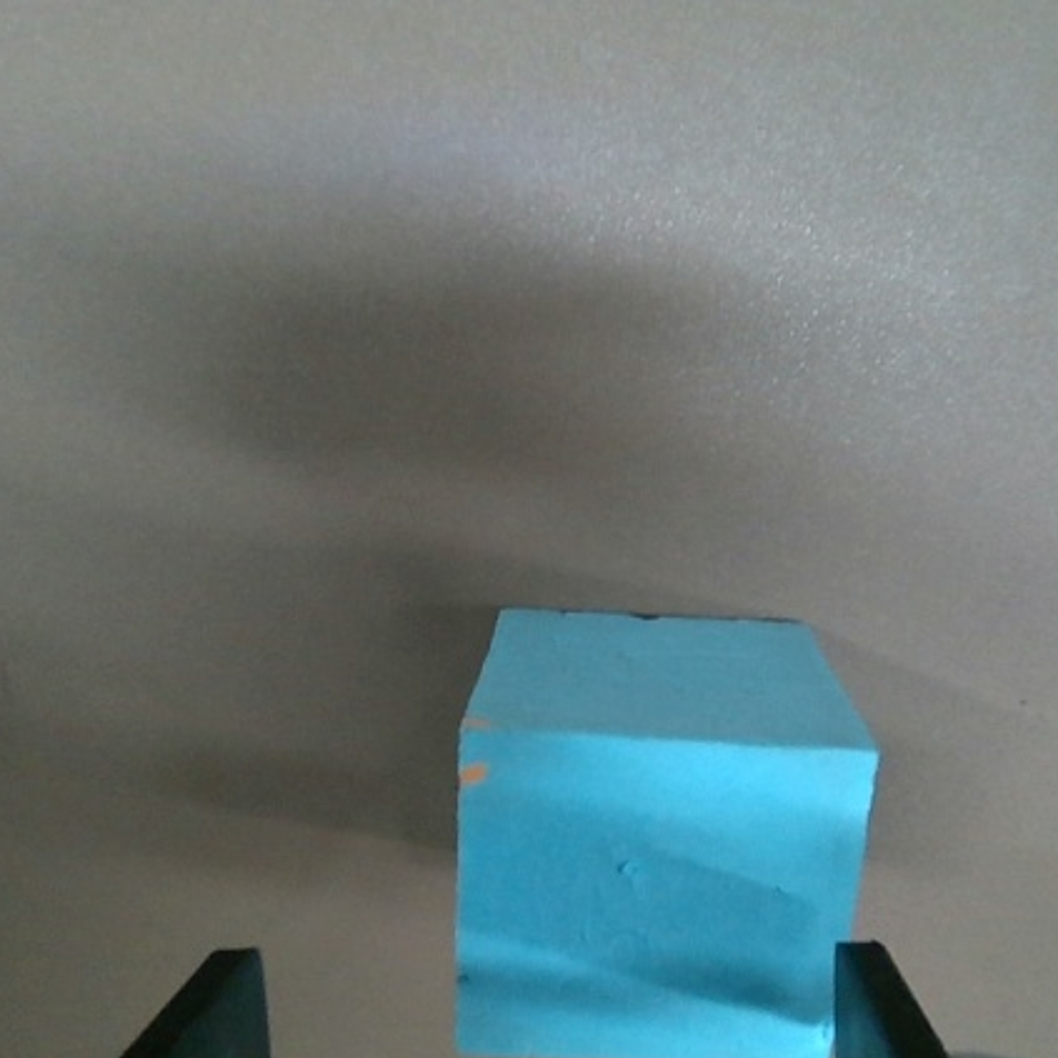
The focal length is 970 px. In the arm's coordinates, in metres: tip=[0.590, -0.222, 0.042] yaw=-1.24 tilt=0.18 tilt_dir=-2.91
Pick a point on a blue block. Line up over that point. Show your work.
Blue block: at (661, 854)
Where the gripper would land: (552, 956)
Error right in the image: about 0.018 m
Error up in the image: about 0.025 m
Image right, in the arm's axes = (cos(yaw), sin(yaw)) = (cos(-1.24), sin(-1.24)) = (0.325, -0.946)
Image up, in the arm's axes = (-sin(yaw), cos(yaw)) = (0.946, 0.325)
Move = error right * image right + error up * image up = 0.018 * (0.325, -0.946) + 0.025 * (0.946, 0.325) = (0.030, -0.009) m
Goal = tip + move = (0.590, -0.222) + (0.030, -0.009) = (0.620, -0.231) m
Length of the move = sqrt(0.030^2 + (-0.009)^2) = 0.031 m
Lined up already (within 0.02 m)? 0.031 >= 0.02, so no
